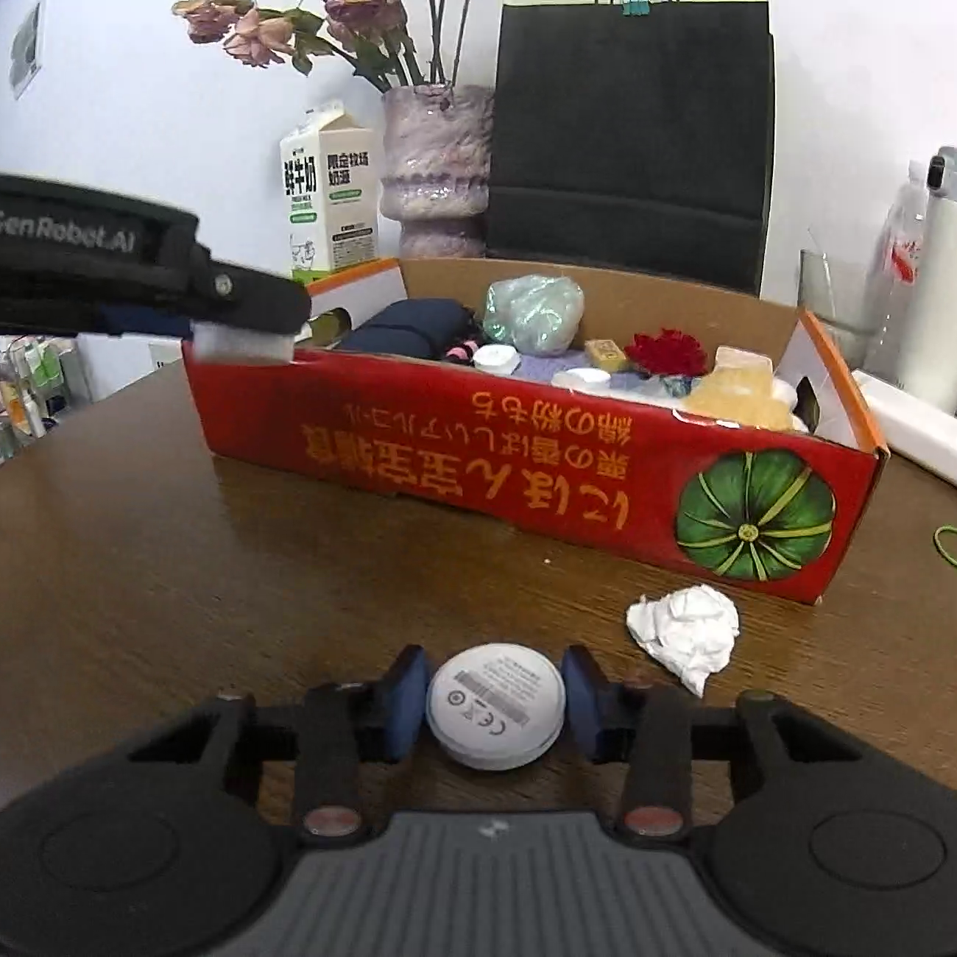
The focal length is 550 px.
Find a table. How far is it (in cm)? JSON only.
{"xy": [201, 590], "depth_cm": 19.9}
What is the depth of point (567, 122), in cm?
37.2
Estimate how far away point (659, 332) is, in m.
0.36
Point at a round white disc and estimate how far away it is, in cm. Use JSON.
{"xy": [495, 705], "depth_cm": 12.5}
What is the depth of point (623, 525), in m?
0.20
